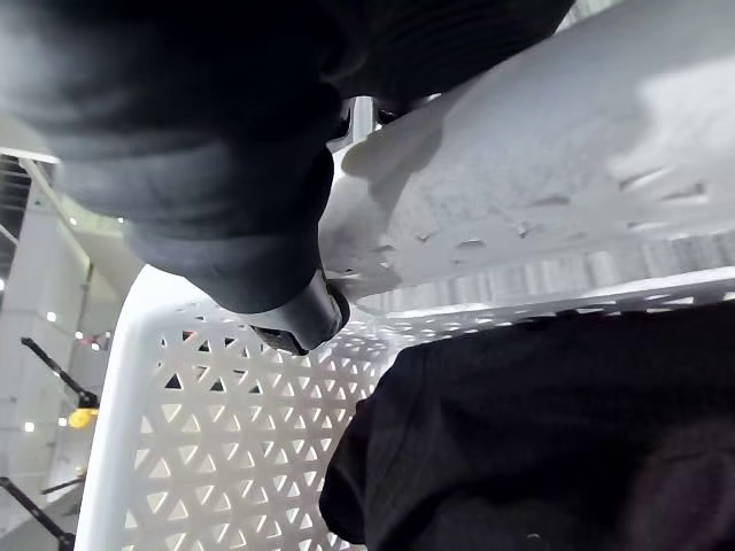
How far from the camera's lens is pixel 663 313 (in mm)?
122

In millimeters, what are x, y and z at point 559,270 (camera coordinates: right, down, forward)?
(60, -5, 104)

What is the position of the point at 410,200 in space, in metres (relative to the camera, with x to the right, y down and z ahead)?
(0.011, -0.019, 0.073)

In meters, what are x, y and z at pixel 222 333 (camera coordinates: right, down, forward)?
(-0.065, 0.021, 0.164)

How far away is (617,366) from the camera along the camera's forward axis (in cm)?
12.1

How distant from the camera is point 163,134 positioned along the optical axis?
0.043m

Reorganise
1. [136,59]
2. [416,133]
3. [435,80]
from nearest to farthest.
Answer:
[136,59] → [416,133] → [435,80]

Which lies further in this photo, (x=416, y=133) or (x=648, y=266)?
(x=648, y=266)

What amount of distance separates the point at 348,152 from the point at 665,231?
0.238 ft

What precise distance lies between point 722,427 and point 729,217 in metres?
0.068

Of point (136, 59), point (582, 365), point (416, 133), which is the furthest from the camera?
point (582, 365)

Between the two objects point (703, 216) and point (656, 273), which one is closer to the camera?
point (703, 216)

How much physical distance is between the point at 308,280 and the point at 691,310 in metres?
0.132

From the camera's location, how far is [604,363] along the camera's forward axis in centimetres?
12.4

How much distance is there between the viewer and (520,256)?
0.293ft

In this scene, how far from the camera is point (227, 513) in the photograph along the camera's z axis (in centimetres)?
16.8

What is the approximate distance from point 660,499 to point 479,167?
115mm

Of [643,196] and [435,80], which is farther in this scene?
[435,80]

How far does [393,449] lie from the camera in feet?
0.554

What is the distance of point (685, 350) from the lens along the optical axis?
11.3 centimetres

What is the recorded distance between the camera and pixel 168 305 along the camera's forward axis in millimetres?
136

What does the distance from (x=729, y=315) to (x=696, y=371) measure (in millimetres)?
22
